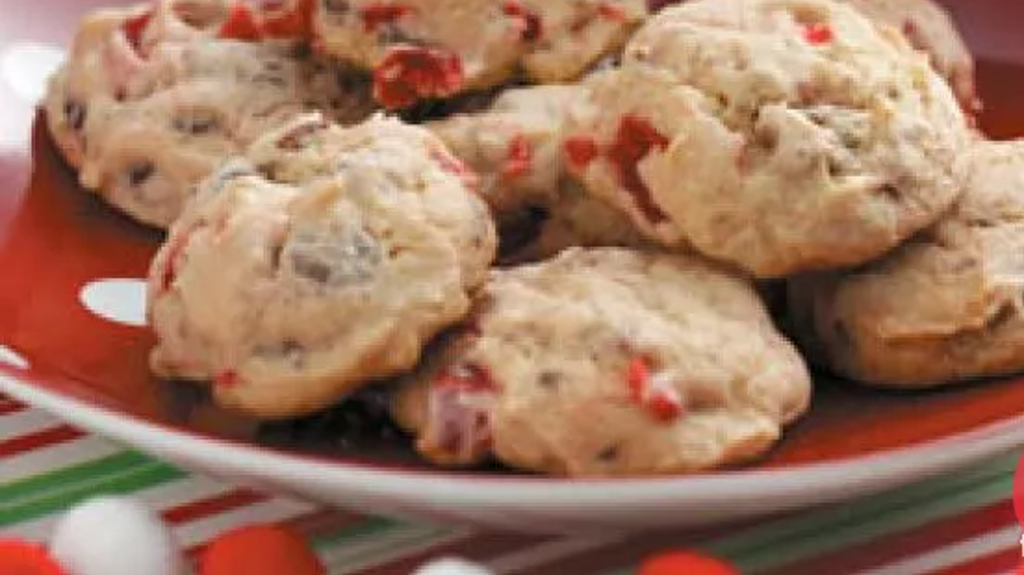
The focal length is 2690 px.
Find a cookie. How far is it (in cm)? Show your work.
Position in the image: (609, 371)
Edges: (397, 386), (802, 360)
Apparent size = sqrt((802 - 397)**2 + (386 - 360)**2) = 406 px
Actual size ~ 5.8 cm
Distance from the camera = focal length * actual size / apparent size = 2690 * 5.8 / 406 = 38.4 cm
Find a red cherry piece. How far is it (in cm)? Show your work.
Position in the image: (631, 156)
Edges: (629, 115), (648, 219)
Apparent size = sqrt((648 - 629)**2 + (219 - 115)**2) = 106 px
Actual size ~ 1.6 cm
Distance from the camera = focal length * actual size / apparent size = 2690 * 1.6 / 106 = 40.6 cm
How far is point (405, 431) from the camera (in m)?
0.391
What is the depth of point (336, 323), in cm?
38.5
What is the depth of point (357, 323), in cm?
38.4
